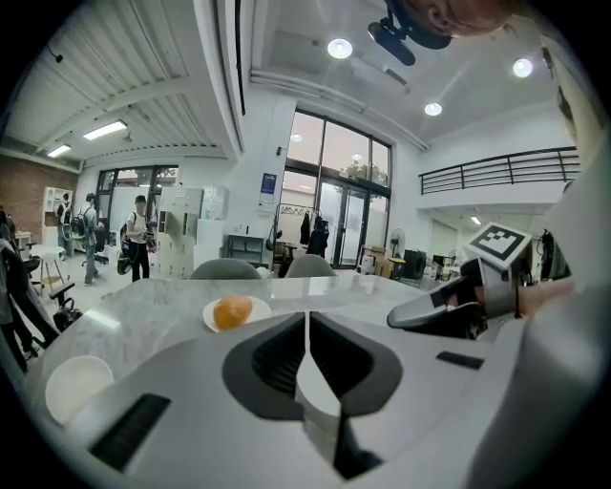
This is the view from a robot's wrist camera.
Point x=226, y=241 to point x=333, y=112, how far, in centimetres?
433.9
At what distance from the camera does point x=288, y=287 appear, in centimetres?
53.5
Compute the norm of the vector from point x=236, y=305 to point x=288, y=287. In centimetres, please.
28.6
